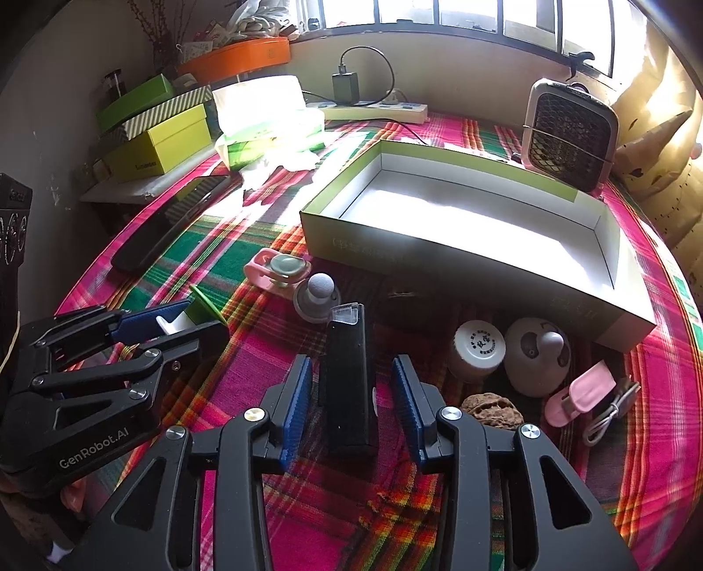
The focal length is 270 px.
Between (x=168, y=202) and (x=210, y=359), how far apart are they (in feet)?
0.773

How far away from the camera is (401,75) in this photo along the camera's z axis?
0.462 meters

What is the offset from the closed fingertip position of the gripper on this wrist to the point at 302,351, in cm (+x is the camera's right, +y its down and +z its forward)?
(-2.6, -0.7, 1.0)

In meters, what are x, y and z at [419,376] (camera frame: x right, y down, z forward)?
(0.034, 0.040, 0.125)

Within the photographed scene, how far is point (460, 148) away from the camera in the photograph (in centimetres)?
30.7

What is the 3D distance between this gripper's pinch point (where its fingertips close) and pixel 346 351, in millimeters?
25

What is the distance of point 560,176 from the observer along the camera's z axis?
0.219 metres

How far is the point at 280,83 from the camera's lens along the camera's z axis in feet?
0.902

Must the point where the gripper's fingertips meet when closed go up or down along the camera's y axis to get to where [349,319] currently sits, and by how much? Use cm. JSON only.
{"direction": "up", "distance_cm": 2.6}

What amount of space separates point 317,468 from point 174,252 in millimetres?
219

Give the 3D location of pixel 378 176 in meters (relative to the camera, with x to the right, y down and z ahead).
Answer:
(0.029, -0.117, 0.249)

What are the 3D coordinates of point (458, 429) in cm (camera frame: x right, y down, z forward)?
(3.2, 4.0, 6.8)

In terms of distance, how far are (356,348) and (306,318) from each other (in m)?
0.044

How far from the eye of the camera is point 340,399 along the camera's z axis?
0.095 m

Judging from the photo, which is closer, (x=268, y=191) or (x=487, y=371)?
(x=487, y=371)

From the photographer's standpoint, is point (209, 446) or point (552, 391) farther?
point (552, 391)

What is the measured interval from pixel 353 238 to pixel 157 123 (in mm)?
493

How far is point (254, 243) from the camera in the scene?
0.202 m

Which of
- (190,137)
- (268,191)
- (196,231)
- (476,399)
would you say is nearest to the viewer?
(476,399)

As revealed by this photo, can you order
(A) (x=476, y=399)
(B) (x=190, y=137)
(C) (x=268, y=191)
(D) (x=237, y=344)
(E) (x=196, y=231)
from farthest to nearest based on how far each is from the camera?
(B) (x=190, y=137)
(C) (x=268, y=191)
(E) (x=196, y=231)
(D) (x=237, y=344)
(A) (x=476, y=399)

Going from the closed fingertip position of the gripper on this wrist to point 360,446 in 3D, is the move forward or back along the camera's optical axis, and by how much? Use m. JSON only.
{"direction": "back", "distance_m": 0.045}

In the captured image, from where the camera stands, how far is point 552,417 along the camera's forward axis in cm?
9.4

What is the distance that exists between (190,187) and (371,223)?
240mm

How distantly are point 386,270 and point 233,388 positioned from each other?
0.110 meters

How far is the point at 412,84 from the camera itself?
47.0cm

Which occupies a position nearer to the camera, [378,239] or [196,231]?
[378,239]

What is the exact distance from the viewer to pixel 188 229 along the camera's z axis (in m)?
0.232
